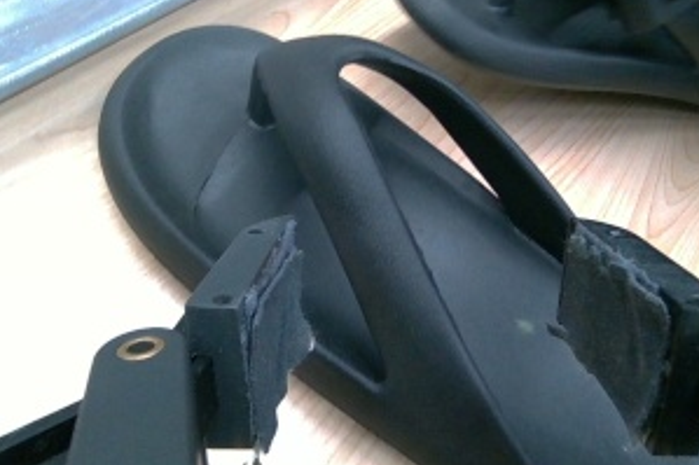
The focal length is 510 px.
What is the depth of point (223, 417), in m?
0.08
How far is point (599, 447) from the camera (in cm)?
16.5
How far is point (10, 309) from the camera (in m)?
0.17
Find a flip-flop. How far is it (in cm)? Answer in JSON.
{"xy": [244, 141], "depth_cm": 20.5}
